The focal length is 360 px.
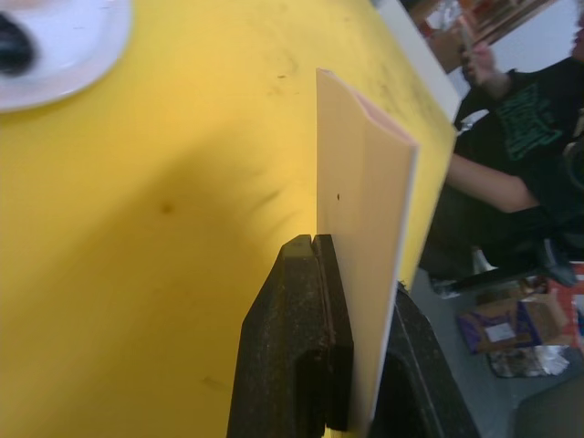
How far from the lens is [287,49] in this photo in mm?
201

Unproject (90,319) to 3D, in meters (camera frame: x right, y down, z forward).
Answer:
(-0.046, 0.022, 0.081)

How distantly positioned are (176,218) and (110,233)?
2.0 centimetres

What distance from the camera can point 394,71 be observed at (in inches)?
12.98

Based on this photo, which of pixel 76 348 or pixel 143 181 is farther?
pixel 143 181

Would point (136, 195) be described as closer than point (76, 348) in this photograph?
No

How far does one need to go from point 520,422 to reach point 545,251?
809 millimetres

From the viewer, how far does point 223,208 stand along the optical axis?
0.400 feet

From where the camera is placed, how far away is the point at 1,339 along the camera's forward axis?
6.9cm

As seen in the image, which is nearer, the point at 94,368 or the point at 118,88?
the point at 94,368

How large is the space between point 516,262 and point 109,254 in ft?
3.511

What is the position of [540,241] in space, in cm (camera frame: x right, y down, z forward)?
(60.5, 4.8, 87.9)

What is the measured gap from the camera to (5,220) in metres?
0.077

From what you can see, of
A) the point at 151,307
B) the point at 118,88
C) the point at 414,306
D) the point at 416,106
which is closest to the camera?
the point at 414,306

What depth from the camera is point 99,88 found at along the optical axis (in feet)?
0.355

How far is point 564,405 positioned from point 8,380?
0.818 ft

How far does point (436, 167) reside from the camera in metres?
0.309

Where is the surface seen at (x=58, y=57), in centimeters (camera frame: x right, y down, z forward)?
(-6.3, -4.4, 9.4)

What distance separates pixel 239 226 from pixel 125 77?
2.43 inches

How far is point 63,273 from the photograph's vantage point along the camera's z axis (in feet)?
0.265

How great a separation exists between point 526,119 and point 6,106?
43.09 inches

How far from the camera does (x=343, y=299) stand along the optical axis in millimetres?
67

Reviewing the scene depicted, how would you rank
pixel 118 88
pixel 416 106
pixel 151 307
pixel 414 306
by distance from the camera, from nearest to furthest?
1. pixel 414 306
2. pixel 151 307
3. pixel 118 88
4. pixel 416 106
